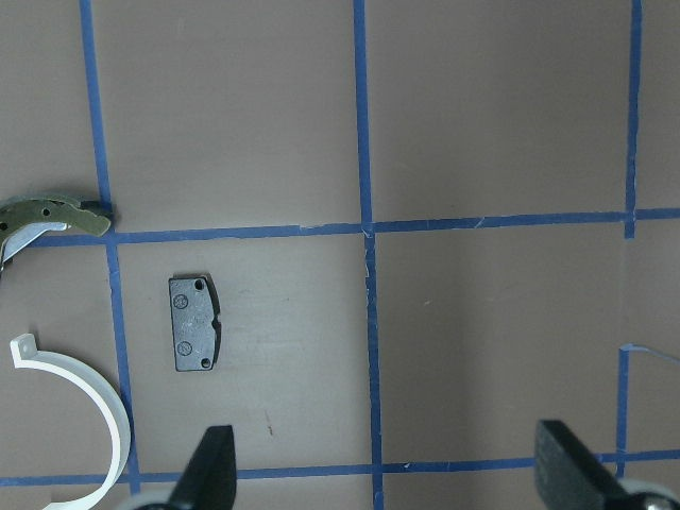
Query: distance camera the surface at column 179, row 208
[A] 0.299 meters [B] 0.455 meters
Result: B
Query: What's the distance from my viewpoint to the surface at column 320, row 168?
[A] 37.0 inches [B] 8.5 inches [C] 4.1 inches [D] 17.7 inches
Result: D
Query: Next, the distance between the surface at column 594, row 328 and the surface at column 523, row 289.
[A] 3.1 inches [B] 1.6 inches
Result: A
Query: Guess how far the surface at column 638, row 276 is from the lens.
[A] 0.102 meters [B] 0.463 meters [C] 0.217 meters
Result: B
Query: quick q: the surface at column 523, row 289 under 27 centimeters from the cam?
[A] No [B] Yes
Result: A
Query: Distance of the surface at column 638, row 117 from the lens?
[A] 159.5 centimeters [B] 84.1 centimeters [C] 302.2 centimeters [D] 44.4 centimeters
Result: D
